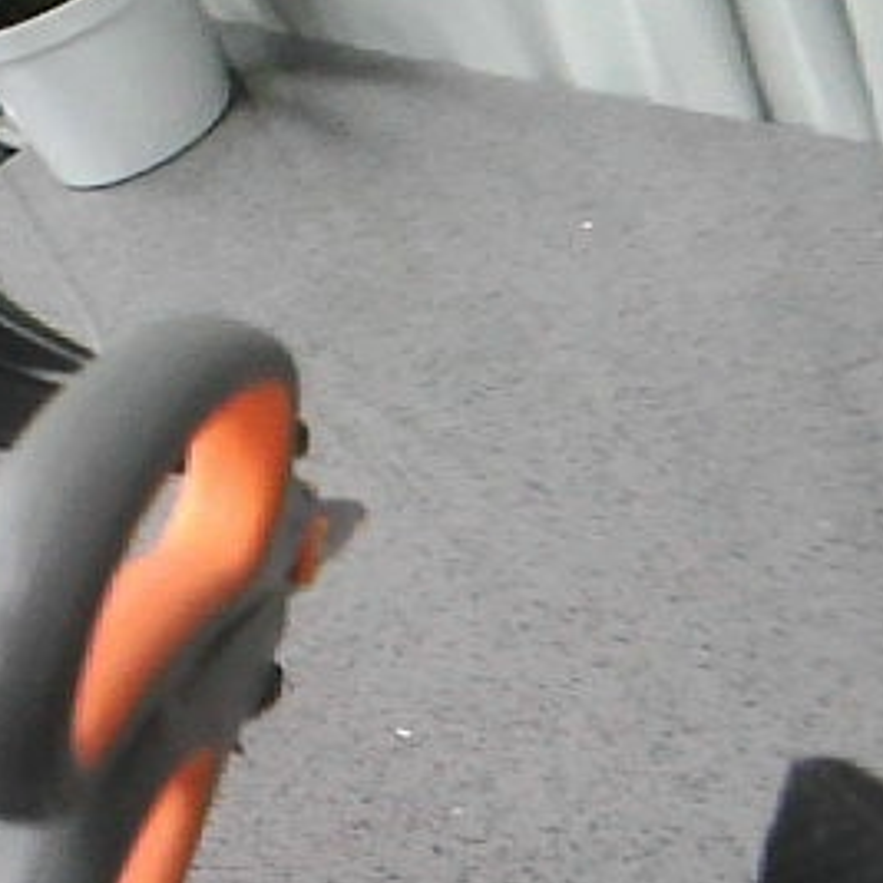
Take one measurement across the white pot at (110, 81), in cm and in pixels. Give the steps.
True size ≈ 14.8 cm
Edge pixels: (4, 107), (208, 30)
Size in the image = sqrt((208 - 4)^2 + (107 - 30)^2) = 218 px
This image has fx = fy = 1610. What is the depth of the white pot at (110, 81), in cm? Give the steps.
Depth = focal length * true size / size in the image = 1610 * 14.8 / 218 = 109.3 cm
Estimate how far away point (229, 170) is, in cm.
104.8
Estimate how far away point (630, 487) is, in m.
0.64
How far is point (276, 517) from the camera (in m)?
0.14
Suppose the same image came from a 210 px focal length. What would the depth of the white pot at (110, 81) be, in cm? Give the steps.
Depth = focal length * true size / size in the image = 210 * 14.8 / 218 = 14.3 cm
